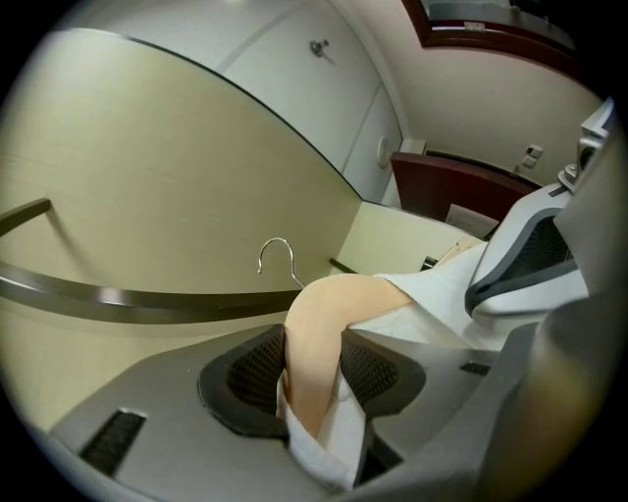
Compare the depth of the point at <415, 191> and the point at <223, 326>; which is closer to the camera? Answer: The point at <223, 326> is closer to the camera.
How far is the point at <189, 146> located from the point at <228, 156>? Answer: Close to 65 mm.
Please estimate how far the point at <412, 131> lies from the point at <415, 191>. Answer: About 819 mm, straight-line.
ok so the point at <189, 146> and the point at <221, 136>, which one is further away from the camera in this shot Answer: The point at <221, 136> sits farther back.
